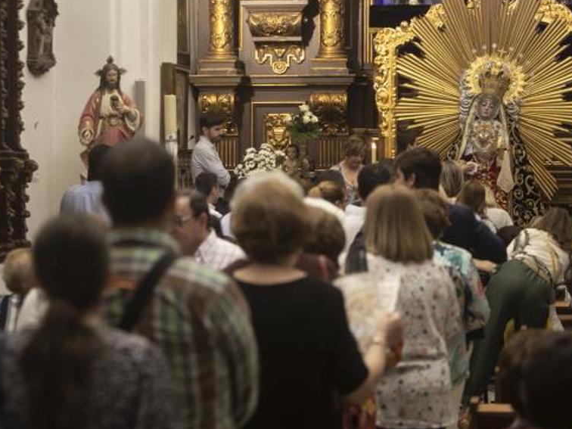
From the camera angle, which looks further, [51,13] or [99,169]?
[51,13]

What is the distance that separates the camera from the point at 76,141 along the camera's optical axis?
50.1ft

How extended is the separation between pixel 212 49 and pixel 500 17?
3635 millimetres

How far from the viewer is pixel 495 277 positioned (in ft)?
25.8

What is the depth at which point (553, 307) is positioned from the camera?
8.10 m

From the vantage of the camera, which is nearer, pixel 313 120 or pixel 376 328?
pixel 376 328

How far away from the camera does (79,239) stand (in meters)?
3.08

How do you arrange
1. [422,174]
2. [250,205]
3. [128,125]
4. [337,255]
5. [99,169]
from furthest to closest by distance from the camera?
[128,125]
[422,174]
[337,255]
[250,205]
[99,169]

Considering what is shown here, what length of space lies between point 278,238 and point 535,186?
45.3ft

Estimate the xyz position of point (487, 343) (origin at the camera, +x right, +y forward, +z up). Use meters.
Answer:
(1.05, 7.85, -0.67)

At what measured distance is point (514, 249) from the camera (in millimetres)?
8037

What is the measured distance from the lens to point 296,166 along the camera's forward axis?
17.1 metres

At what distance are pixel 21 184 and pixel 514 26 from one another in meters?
6.93

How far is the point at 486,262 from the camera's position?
790 cm

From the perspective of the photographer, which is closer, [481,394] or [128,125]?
[481,394]

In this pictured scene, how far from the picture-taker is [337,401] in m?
4.39

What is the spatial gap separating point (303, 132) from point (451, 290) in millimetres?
12387

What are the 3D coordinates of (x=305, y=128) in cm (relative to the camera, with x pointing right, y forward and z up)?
(23, 1790, 102)

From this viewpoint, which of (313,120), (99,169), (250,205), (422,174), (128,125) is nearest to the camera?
(99,169)

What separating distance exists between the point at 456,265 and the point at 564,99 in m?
12.7

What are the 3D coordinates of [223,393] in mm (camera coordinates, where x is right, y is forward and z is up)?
(-142, 3448, -407)

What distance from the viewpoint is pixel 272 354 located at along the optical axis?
13.8ft

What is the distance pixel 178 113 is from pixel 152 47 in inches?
52.3
